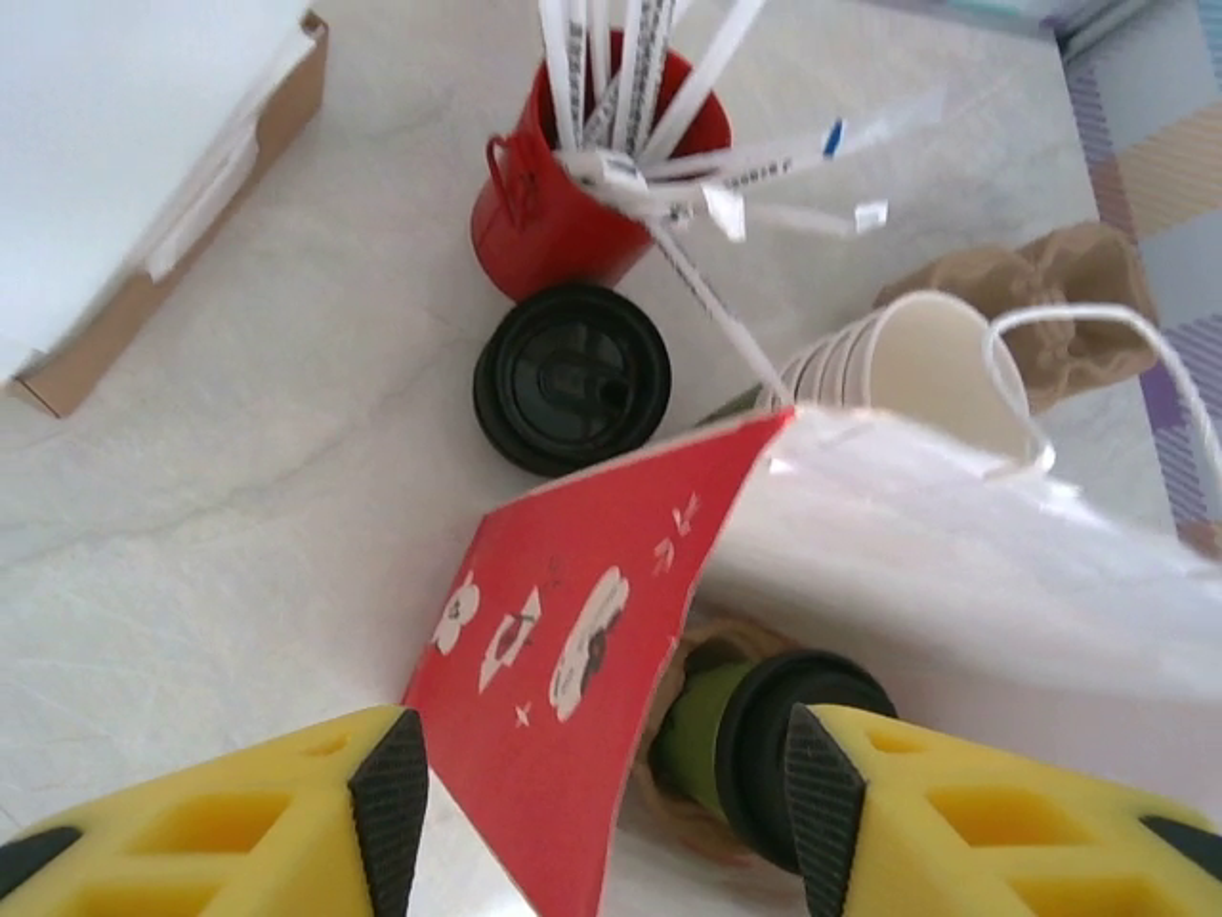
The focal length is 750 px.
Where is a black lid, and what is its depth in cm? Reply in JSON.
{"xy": [575, 367], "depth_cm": 37.4}
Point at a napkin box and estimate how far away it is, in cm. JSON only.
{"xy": [62, 381], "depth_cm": 29.5}
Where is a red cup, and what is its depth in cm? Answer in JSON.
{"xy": [541, 234], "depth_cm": 34.7}
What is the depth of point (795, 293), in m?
0.497
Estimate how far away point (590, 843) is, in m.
0.132
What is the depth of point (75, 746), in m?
0.302
